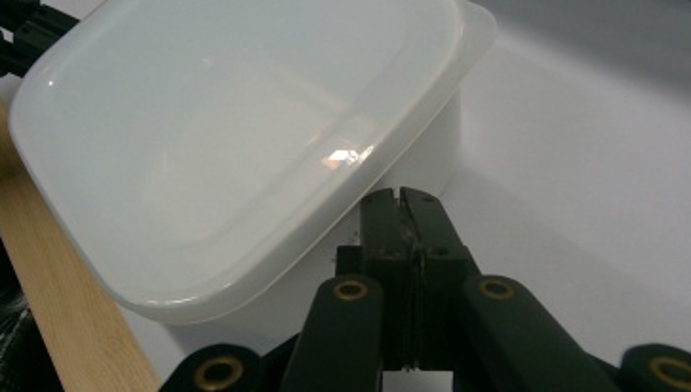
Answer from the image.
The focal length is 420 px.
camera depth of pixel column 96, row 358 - 18 cm
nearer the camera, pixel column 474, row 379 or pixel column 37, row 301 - pixel column 474, row 379
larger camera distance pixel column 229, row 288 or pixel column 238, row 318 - pixel column 238, row 318
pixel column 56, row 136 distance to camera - 13 cm
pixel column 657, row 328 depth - 11 cm
